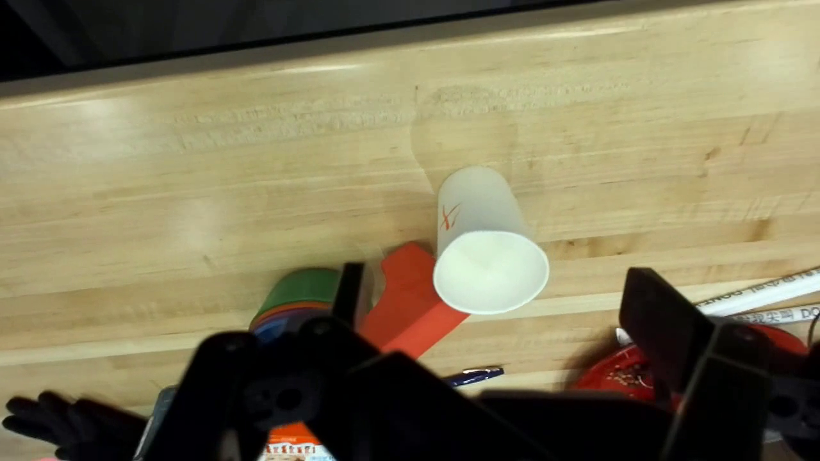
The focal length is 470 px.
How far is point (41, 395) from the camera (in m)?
0.544
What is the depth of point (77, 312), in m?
0.453
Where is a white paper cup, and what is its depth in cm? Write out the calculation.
Position in the image: (491, 273)
Edges: (444, 184), (510, 310)
Apparent span = √((510 - 444)² + (310 - 184)²) = 142 px
Physical span ≈ 10.5 cm
Depth = focal length × physical span / apparent span = 470 × 10.5 / 142 = 34.8 cm
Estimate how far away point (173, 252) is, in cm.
40.6
